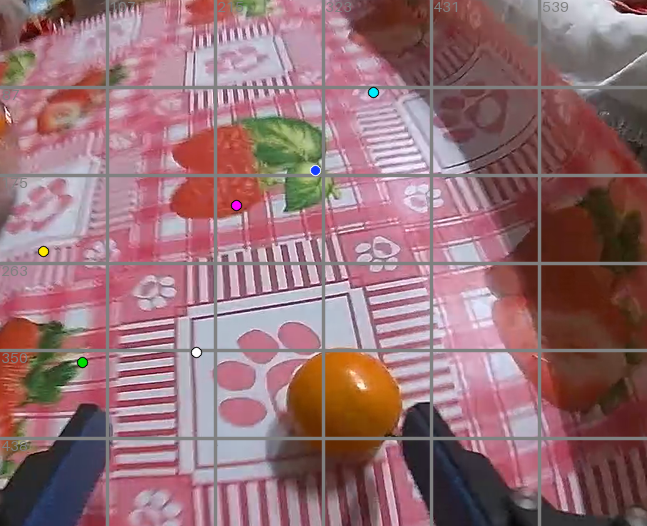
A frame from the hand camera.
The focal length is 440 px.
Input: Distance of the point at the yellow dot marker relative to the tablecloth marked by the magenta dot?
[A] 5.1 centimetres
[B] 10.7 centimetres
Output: B
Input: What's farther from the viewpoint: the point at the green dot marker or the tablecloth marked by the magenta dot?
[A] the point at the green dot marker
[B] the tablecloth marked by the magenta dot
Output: B
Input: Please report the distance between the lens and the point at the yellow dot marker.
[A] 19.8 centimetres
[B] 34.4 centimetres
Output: A
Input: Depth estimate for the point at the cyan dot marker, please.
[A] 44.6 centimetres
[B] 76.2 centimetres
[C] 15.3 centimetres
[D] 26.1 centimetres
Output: D
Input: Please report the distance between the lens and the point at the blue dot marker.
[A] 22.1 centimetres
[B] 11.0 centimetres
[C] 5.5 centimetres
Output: A
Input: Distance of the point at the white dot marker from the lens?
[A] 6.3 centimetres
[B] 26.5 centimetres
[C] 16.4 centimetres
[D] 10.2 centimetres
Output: C
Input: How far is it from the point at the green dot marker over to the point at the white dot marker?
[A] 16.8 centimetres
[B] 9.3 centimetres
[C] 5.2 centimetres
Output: C
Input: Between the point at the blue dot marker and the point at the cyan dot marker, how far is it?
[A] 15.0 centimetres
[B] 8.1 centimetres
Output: B
